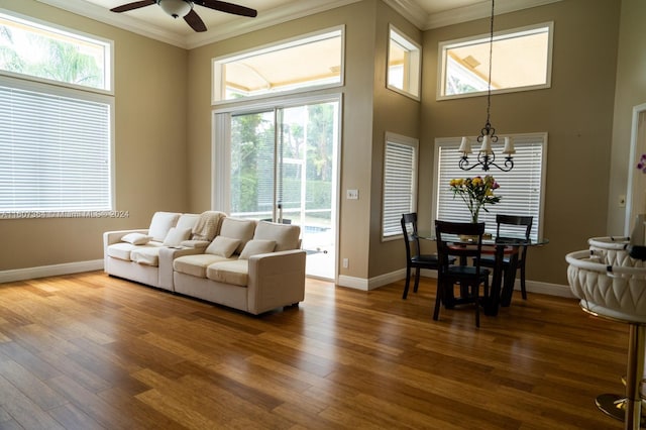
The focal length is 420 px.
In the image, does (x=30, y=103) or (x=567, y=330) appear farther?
(x=30, y=103)

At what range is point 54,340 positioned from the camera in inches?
131

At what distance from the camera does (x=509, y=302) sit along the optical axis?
461cm

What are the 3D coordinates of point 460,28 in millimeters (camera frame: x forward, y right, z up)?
(5641, 1856, 2508)

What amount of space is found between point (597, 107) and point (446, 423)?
4.25 m

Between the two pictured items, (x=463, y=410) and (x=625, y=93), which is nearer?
(x=463, y=410)

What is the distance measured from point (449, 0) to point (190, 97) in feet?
14.1

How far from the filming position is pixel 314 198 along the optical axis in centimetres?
629

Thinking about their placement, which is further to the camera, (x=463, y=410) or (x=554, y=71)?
(x=554, y=71)

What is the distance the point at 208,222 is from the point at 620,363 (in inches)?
170

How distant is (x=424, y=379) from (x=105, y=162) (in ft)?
17.7

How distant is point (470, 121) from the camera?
5.61 m

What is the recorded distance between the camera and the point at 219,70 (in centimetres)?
668

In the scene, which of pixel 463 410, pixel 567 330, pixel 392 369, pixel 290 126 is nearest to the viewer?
pixel 463 410

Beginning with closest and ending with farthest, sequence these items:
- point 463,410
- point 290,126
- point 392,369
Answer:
point 463,410 → point 392,369 → point 290,126

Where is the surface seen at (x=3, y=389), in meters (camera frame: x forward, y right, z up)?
(2.54, -1.94, -1.05)

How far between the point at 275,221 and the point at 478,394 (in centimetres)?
409

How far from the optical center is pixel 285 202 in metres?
6.15

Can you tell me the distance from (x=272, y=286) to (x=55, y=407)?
2.06 m

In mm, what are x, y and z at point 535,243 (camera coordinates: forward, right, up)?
(4125, 2093, -283)

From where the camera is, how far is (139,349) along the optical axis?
321 centimetres

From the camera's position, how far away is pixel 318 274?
589 centimetres

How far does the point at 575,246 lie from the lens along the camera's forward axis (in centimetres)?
497
